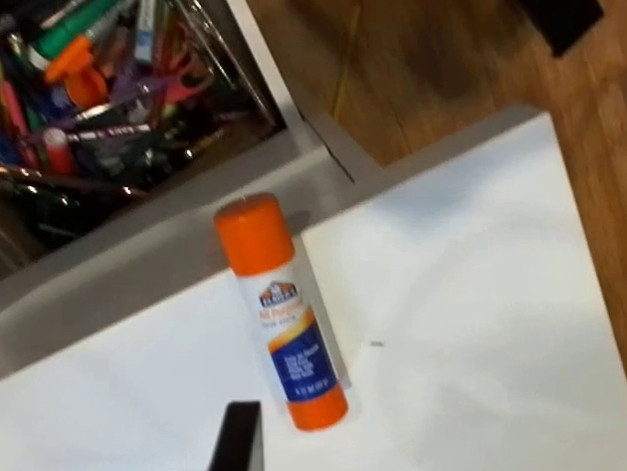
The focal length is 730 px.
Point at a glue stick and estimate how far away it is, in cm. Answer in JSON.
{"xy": [257, 242], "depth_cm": 28.9}
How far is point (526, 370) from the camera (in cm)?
35.6
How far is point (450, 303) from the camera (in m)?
0.337
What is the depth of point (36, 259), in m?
0.618
